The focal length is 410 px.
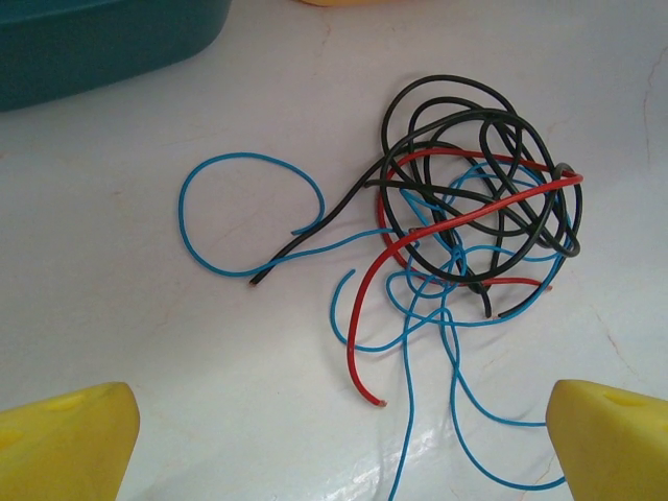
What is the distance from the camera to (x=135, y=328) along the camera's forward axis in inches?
6.38

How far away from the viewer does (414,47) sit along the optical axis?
0.808 ft

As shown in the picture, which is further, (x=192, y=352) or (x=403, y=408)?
(x=403, y=408)

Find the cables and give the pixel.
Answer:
(471, 209)

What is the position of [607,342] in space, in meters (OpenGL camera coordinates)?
(0.174, -0.059, -0.258)

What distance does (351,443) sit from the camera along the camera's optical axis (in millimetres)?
185

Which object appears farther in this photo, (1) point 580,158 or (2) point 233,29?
(1) point 580,158

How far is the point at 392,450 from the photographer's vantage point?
0.629 ft

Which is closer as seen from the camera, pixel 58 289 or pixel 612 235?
pixel 58 289

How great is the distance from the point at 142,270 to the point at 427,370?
0.141m

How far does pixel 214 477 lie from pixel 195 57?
0.608 ft

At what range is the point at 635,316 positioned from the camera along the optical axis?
0.894 ft

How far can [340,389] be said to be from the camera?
18.8 cm

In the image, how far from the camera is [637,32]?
1.123 feet

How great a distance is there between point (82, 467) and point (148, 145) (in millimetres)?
137

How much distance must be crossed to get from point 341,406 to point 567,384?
0.388ft

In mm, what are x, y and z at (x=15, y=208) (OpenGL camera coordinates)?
(-122, 16, -155)

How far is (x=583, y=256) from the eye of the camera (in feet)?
0.872
